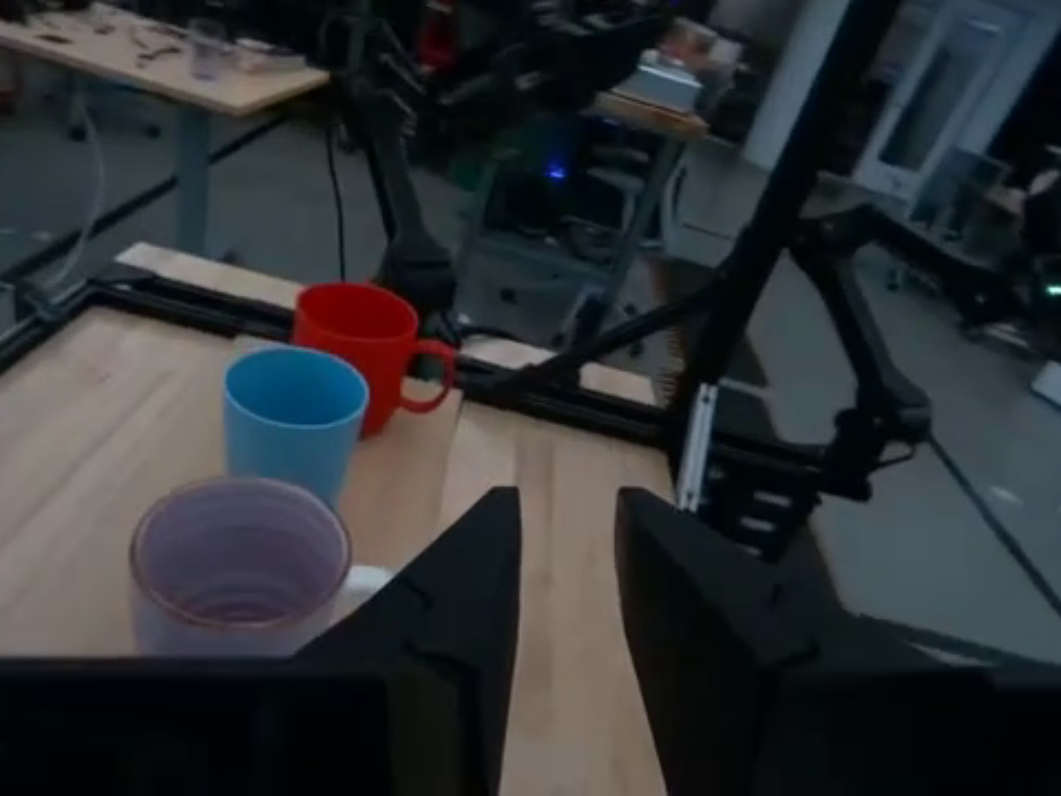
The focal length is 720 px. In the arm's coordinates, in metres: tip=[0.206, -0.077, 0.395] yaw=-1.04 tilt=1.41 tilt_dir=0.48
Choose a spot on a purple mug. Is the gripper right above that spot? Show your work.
Purple mug: at (239, 564)
Spot straight below the gripper: below the picture
Gap right in the picture ≈ -0.079 m
Gap up in the picture ≈ 0.159 m
Picture right, in the arm's axes = (cos(yaw), sin(yaw)) = (cos(-1.04), sin(-1.04)) = (0.506, -0.862)
Picture up, in the arm's axes = (-sin(yaw), cos(yaw)) = (0.862, 0.506)
Move = gap right * picture right + gap up * picture up = -0.079 * (0.506, -0.862) + 0.159 * (0.862, 0.506) = (0.097, 0.149) m
New position = tip + move = (0.206, -0.077) + (0.097, 0.149) = (0.303, 0.072) m
Distance to move = sqrt(0.097^2 + 0.149^2) = 0.178 m
Lined up (within 0.02 m)? 0.178 >= 0.02, so no
